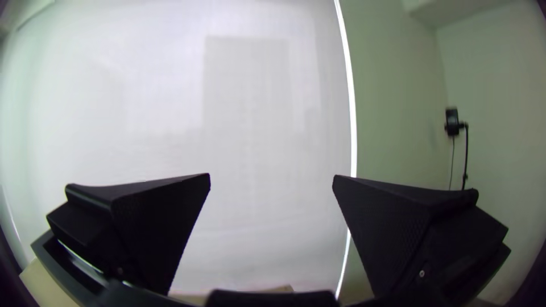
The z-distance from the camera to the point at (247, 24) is 0.564 m.
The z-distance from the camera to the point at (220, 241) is 0.514 m.
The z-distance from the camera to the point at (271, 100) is 0.580 m.
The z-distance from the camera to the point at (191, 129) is 0.512 m.
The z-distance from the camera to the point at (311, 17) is 0.637 m.
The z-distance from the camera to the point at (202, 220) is 0.503 m.
